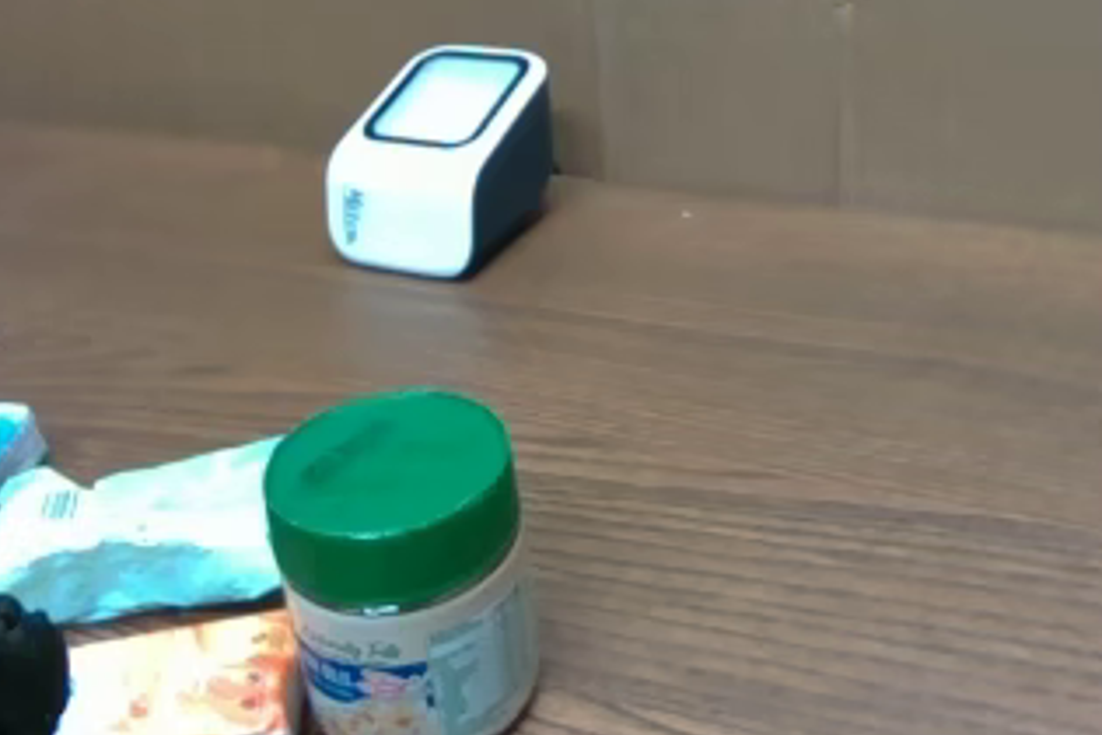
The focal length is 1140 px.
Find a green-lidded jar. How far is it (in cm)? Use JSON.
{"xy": [390, 484], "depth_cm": 29.2}
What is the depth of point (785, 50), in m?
0.628
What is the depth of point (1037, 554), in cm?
37.8
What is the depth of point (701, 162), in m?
0.678
